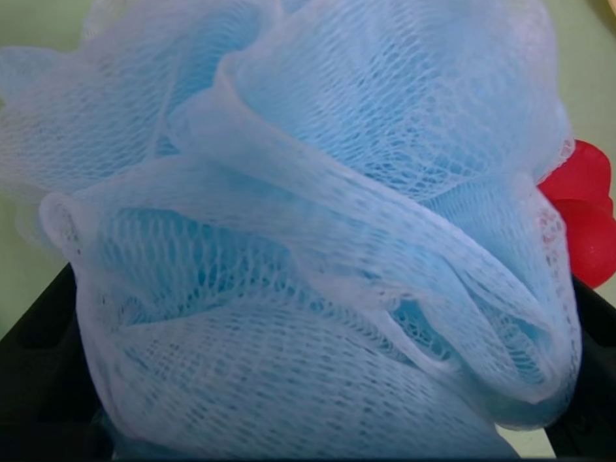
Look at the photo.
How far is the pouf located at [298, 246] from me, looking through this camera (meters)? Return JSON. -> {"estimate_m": 0.065}
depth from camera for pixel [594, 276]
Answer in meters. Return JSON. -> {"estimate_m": 0.128}
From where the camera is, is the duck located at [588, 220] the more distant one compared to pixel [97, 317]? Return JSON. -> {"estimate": true}
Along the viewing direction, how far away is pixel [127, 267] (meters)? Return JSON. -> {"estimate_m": 0.065}
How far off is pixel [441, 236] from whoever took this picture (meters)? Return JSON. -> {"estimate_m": 0.067}
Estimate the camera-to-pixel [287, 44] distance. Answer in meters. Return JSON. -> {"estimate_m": 0.069}
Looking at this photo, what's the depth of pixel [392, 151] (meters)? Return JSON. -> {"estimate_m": 0.071}
